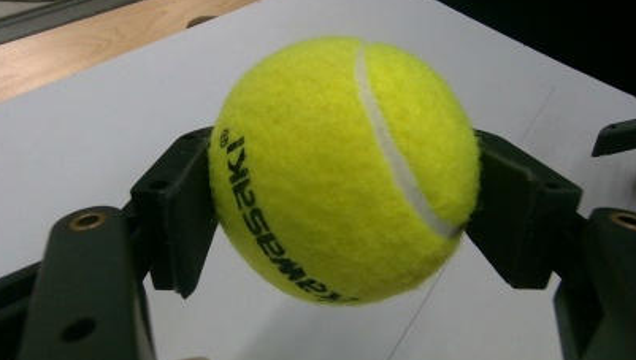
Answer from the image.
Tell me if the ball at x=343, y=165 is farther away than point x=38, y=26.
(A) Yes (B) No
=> B
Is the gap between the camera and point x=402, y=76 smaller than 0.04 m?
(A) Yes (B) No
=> B
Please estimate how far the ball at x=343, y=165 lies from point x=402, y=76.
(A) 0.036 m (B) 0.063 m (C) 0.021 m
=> C
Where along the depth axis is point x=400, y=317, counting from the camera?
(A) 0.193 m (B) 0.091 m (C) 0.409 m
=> A
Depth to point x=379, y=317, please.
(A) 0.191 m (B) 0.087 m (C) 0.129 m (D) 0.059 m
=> A
